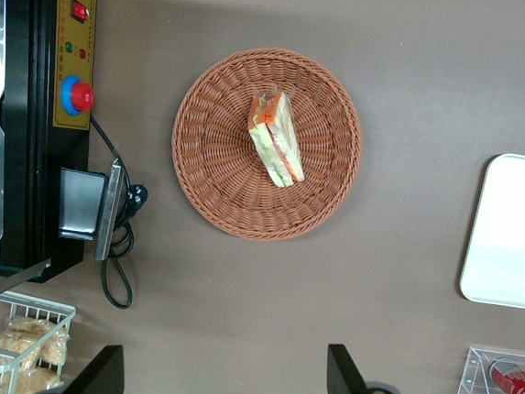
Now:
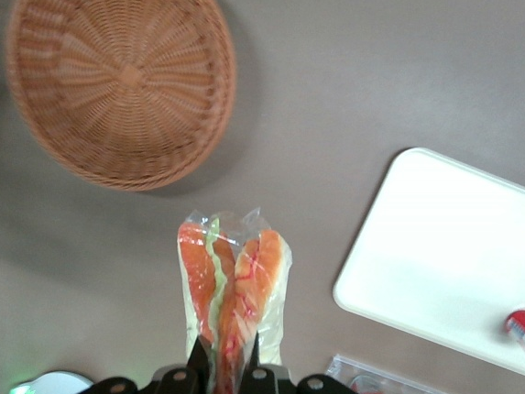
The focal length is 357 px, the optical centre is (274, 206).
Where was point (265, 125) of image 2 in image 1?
[377, 162]
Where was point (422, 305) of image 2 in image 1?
out of view
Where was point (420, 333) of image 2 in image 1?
out of view
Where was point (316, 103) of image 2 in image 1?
[415, 137]
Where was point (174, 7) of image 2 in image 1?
[294, 87]
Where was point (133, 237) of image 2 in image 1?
[278, 281]
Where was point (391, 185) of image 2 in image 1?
[489, 188]
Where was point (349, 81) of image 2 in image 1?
[438, 114]
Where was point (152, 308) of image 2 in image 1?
[302, 341]
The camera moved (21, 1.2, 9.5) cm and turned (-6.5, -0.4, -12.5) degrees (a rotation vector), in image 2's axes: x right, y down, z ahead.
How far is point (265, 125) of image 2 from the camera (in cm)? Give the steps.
Match in image 1: (377, 162)
Lens distortion: small
Corrected for the turn = (377, 162) rotated by (6.5, 0.4, 12.5) degrees = (393, 145)
Disparity in x = 393 - 265 = 128 px
Pixels from centre = 393 - 274 = 119 px
Depth = (focal length * move right - pixels from centre * move ahead) / disparity = (357 * 21 - 119 * 9.5) / 128 = (7497 - 1130.5) / 128 = 6366.5 / 128 = 49.7 cm
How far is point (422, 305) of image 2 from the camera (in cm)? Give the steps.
Match in image 1: out of view, so can't triangulate
Estimated depth ≈ 54.6 cm
